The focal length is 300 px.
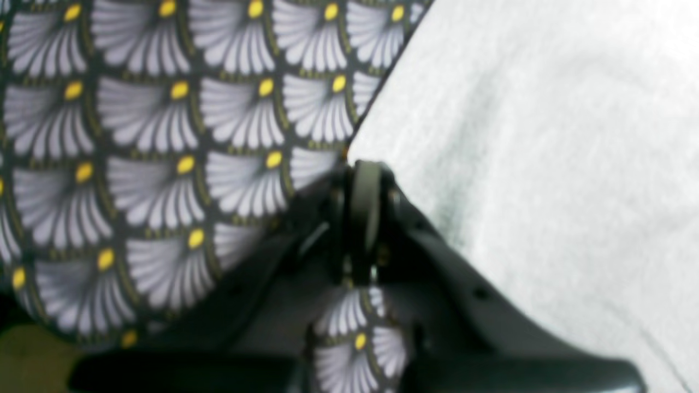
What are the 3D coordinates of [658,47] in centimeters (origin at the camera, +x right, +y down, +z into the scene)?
(16.8, -8.4, 16.0)

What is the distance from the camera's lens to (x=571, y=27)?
0.470 feet

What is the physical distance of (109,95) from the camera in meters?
0.094

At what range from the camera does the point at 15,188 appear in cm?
8.8

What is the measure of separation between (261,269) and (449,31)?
0.400 ft

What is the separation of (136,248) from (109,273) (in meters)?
0.011

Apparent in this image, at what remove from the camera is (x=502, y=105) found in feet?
0.442

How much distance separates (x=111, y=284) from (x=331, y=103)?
0.098 metres

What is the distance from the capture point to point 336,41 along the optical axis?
114 mm

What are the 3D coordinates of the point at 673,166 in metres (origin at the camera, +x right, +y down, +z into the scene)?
(0.183, -0.019, 0.168)

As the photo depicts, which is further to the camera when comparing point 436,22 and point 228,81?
point 436,22

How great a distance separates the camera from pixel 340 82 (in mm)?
115

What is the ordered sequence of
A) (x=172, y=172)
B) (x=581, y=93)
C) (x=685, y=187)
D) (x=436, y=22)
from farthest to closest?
(x=685, y=187) → (x=581, y=93) → (x=436, y=22) → (x=172, y=172)

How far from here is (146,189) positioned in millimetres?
99

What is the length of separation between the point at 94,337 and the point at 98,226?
37 millimetres

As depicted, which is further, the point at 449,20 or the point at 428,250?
the point at 449,20

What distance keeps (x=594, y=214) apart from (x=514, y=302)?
0.212 ft

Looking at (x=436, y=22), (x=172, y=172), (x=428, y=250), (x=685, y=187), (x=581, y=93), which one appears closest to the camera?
(x=428, y=250)

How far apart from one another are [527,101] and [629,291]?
0.124 meters

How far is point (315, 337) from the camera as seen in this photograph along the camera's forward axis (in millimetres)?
118

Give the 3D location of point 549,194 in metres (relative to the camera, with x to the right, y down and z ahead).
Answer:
(0.095, -0.003, 0.144)

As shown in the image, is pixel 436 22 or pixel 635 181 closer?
pixel 436 22

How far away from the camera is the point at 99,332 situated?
96 mm
